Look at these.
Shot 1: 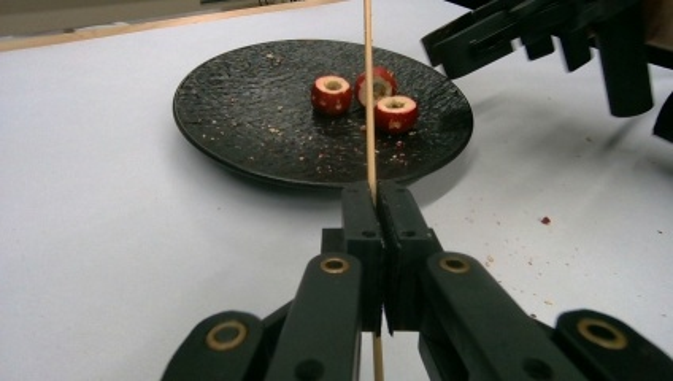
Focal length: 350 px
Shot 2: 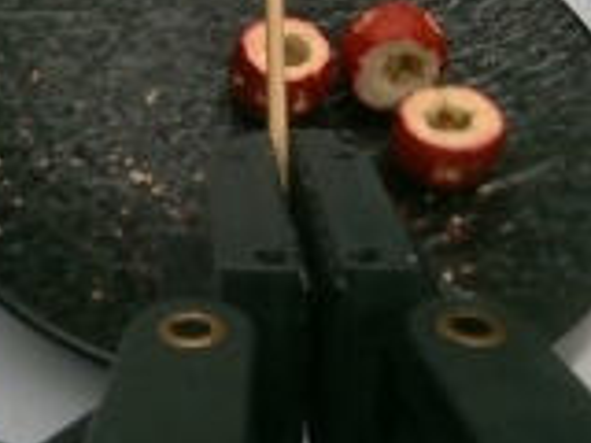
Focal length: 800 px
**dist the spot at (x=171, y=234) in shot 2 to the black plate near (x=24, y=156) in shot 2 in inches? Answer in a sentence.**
Measured point to point, the spot at (x=171, y=234) in shot 2 and the black plate near (x=24, y=156) in shot 2 are 1.8 inches apart.

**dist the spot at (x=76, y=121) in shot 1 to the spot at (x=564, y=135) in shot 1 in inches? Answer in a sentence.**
The estimated distance from the spot at (x=564, y=135) in shot 1 to the spot at (x=76, y=121) in shot 1 is 14.5 inches.

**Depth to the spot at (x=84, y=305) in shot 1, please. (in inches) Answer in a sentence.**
In camera coordinates, the spot at (x=84, y=305) in shot 1 has a depth of 5.6 inches.

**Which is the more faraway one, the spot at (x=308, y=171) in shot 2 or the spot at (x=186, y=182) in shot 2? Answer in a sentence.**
Of the spot at (x=308, y=171) in shot 2 and the spot at (x=186, y=182) in shot 2, the camera is farther from the spot at (x=186, y=182) in shot 2.

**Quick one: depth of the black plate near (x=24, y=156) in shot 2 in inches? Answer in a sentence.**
Relative to the camera, the black plate near (x=24, y=156) in shot 2 sits at a depth of 8.0 inches.

